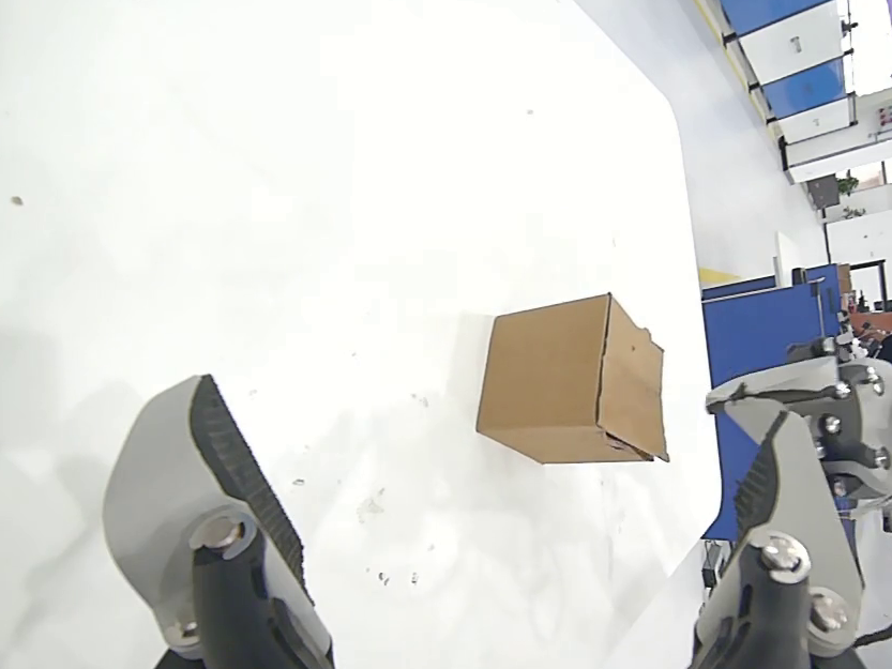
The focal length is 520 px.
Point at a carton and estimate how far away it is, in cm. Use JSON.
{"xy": [547, 394], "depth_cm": 28.8}
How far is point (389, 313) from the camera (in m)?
0.261
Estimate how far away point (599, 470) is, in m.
0.438
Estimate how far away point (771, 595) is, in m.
0.073
